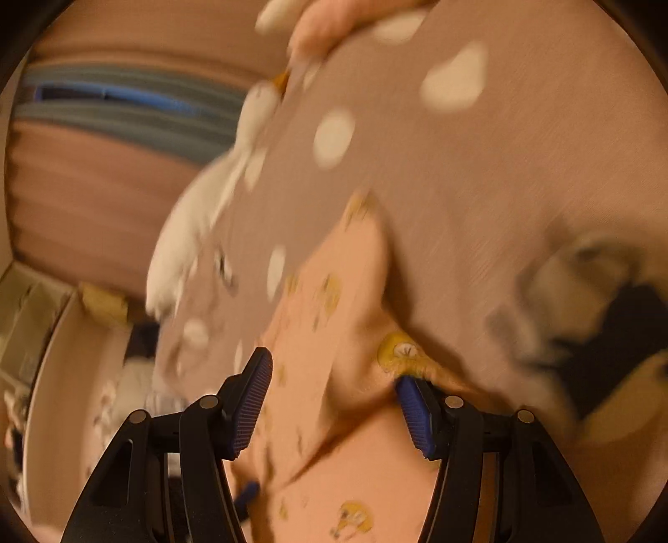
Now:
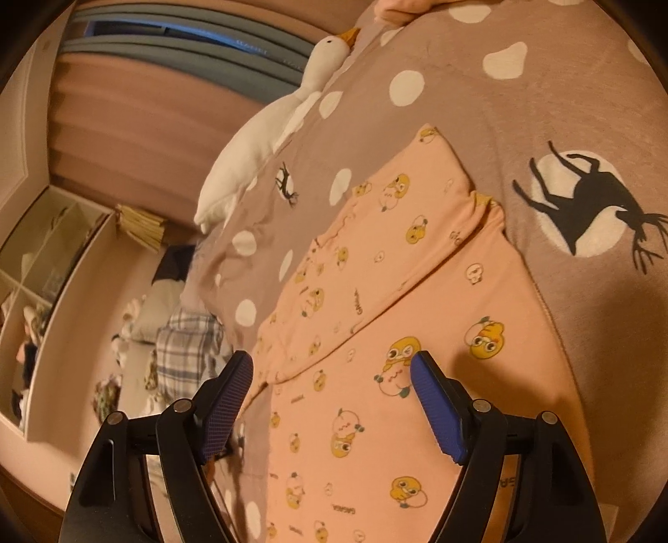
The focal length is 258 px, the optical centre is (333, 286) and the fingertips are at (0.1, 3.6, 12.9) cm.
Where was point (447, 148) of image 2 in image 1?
[378, 230]
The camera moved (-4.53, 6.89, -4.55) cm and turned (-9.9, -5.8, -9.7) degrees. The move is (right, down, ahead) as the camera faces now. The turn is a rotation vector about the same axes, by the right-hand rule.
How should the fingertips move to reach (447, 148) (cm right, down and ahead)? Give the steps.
Same point in image 1: (378, 230)
Lens distortion: too large to triangulate
Depth by eye ~ 18.9 cm
Right of the camera ~ 10.2 cm
Down from the camera ~ -12.3 cm
Offset = (right, down, depth) - fingertips = (10.2, -12.3, 18.9) - (0.1, 3.6, 12.9) = (10.1, -15.9, 6.0) cm
Is that point where the fingertips would close? no
